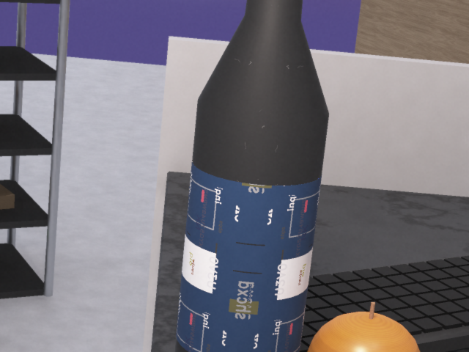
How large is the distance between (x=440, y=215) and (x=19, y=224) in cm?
144.5

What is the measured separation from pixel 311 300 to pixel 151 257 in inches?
15.82

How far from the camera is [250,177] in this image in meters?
0.63

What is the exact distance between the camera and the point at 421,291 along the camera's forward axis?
2.867 feet

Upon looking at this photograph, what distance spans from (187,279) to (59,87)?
68.26 inches

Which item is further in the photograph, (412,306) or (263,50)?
(412,306)

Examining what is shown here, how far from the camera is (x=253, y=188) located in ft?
2.08

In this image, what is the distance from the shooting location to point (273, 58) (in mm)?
627

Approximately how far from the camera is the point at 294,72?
0.63 metres

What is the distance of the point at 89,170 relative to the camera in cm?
343.8

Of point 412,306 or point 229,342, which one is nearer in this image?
point 229,342

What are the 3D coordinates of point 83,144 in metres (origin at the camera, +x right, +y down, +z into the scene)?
(-0.491, -0.103, 3.722)

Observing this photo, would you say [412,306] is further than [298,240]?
Yes

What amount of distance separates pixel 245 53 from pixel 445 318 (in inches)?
11.70

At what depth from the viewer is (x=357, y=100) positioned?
116.9cm

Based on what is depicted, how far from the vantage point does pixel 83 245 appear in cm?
281.2

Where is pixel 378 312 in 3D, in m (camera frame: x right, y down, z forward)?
(0.104, 0.099, 0.828)

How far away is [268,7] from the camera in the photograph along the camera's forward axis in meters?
0.63

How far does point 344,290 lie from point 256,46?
28.8cm

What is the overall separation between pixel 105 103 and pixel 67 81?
392mm

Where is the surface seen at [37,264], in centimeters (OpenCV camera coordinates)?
(-45.8, 20.5, 265.9)
